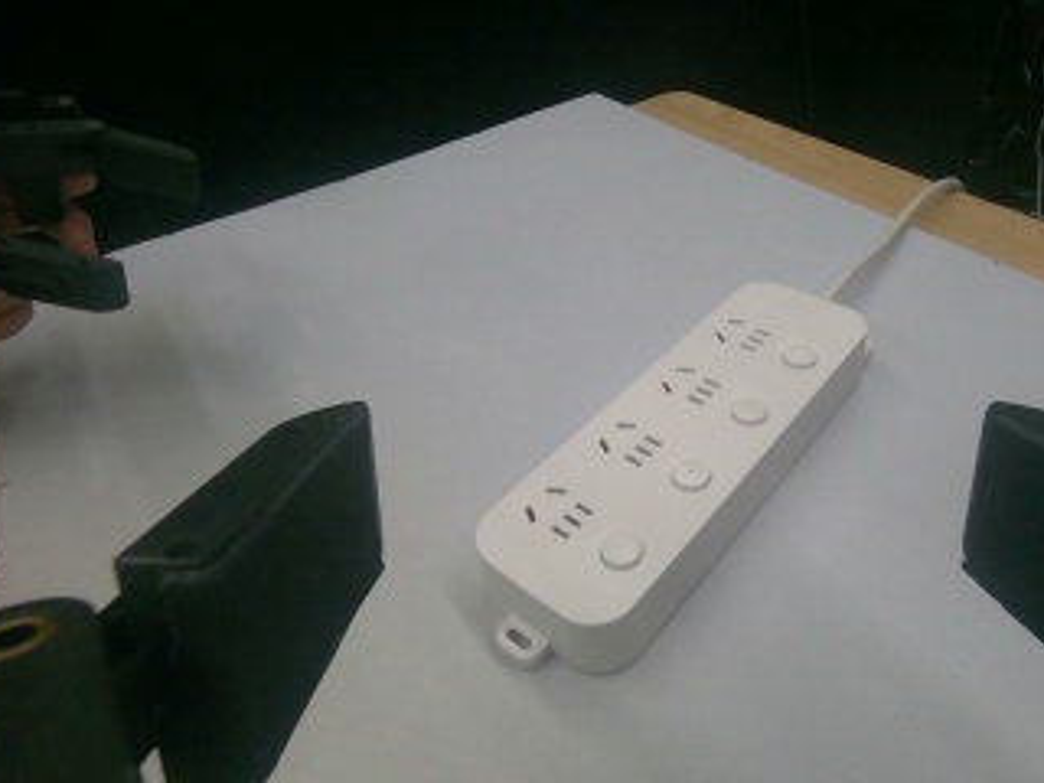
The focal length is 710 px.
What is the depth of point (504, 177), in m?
0.529
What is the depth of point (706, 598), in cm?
25.9
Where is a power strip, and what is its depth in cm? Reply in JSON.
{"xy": [605, 533], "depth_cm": 24.4}
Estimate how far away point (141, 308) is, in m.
0.435
